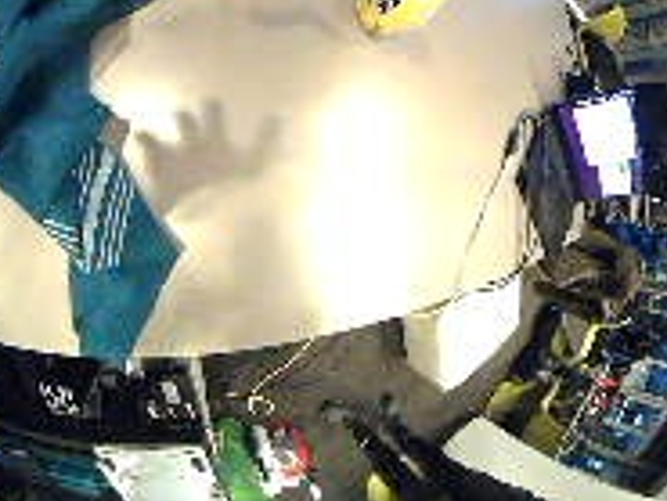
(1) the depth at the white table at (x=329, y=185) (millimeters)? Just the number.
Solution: 305
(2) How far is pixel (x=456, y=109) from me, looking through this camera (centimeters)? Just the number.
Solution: 36.8
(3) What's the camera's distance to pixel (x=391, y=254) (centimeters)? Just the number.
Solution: 36.8
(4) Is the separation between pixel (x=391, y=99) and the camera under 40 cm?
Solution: Yes.
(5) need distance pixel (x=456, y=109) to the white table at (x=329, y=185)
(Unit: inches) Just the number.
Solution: 10.0
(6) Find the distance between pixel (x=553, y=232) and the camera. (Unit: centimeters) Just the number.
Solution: 59.1
